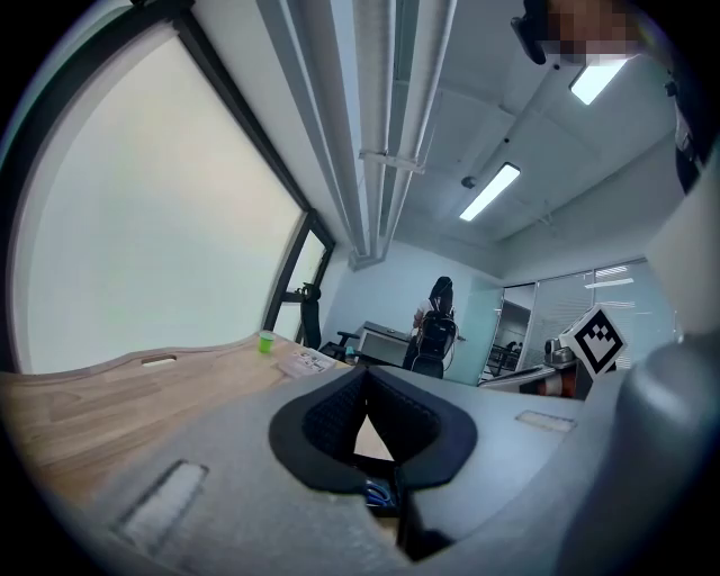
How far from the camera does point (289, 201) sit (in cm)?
127.7

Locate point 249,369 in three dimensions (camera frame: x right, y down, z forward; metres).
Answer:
(-0.416, 0.311, 0.523)

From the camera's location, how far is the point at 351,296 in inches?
133.85

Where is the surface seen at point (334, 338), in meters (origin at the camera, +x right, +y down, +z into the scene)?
(-0.541, 1.052, 3.284)

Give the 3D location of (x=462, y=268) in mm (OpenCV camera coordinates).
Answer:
(2200, -376, 3369)

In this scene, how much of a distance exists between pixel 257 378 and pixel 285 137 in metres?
1.147

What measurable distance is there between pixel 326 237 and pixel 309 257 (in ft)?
1.197

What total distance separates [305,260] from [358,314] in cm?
178.7

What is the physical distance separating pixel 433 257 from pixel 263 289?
3228 mm

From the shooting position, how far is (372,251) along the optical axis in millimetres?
3131

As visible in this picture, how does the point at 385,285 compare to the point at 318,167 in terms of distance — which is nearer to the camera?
the point at 318,167

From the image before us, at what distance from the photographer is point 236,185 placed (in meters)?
0.747

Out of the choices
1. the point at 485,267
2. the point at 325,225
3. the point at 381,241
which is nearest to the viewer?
the point at 325,225

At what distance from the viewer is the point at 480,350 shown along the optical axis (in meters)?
3.054

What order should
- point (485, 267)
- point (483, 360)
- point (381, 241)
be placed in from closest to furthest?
point (381, 241)
point (483, 360)
point (485, 267)

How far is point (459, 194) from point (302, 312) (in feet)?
10.197

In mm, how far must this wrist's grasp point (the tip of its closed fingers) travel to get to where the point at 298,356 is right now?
745

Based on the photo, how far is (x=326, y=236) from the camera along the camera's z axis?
6.972 feet

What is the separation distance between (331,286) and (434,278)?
7.142 ft

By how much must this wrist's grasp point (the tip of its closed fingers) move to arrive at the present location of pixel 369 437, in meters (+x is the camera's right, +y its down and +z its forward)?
(0.015, 0.403, 0.300)

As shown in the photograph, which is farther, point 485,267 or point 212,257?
point 485,267

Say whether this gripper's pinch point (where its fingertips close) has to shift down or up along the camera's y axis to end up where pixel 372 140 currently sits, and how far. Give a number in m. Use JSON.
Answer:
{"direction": "up", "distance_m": 0.903}

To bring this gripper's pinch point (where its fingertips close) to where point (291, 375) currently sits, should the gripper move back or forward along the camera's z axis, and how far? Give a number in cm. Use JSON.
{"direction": "forward", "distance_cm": 48.8}

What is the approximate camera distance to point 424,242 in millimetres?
3494

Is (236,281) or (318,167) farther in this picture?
(236,281)

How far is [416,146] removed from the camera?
77.7 centimetres

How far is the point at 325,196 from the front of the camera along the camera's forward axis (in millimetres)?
1243
